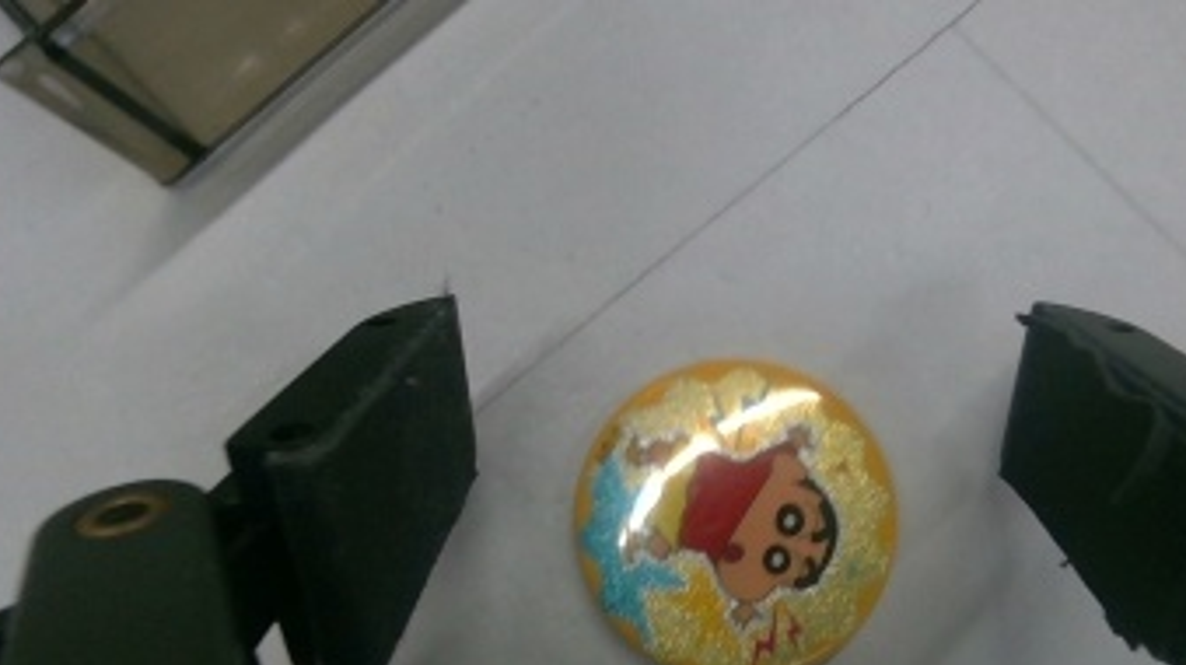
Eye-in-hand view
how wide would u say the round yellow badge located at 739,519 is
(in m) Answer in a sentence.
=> Side to side, the width of the round yellow badge located at 739,519 is about 0.043 m.
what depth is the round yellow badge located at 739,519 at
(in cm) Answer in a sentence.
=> From the lens, the round yellow badge located at 739,519 is about 10.2 cm away.
